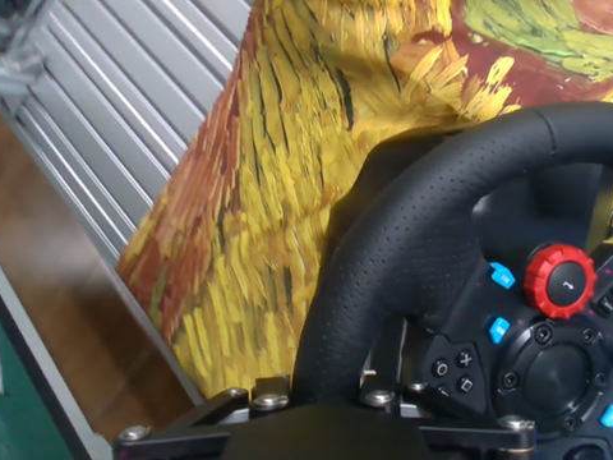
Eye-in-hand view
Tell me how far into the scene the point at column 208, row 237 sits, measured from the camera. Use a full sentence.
The scene depth at the point at column 208, row 237 is 604 mm.

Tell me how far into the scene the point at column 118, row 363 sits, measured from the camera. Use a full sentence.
The scene depth at the point at column 118, row 363 is 1659 mm.

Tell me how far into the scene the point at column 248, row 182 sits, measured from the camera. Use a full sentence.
The scene depth at the point at column 248, row 182 is 575 mm.

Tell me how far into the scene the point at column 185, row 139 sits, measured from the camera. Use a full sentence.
The scene depth at the point at column 185, row 139 is 637 mm.

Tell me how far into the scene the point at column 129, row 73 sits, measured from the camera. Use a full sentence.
The scene depth at the point at column 129, row 73 is 687 mm.

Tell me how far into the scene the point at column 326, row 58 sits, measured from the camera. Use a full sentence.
The scene depth at the point at column 326, row 58 is 507 mm.

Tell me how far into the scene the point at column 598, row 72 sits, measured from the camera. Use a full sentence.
The depth of the point at column 598, row 72 is 401 mm.

